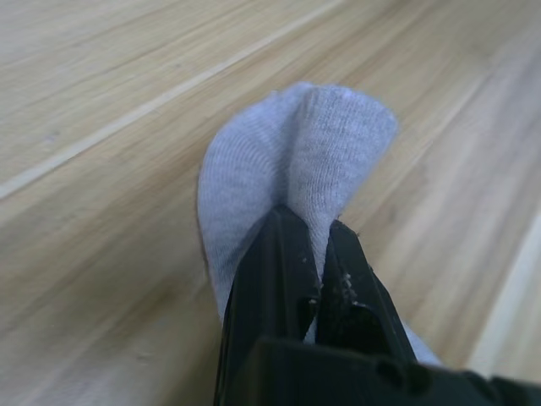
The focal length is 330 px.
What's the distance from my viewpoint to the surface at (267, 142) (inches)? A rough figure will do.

4 in

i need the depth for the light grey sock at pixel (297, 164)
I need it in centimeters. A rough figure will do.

9 cm

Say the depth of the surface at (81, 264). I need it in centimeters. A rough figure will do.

10 cm

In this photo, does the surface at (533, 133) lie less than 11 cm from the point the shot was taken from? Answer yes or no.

no

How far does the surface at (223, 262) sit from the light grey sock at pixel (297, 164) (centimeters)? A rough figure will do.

3 cm

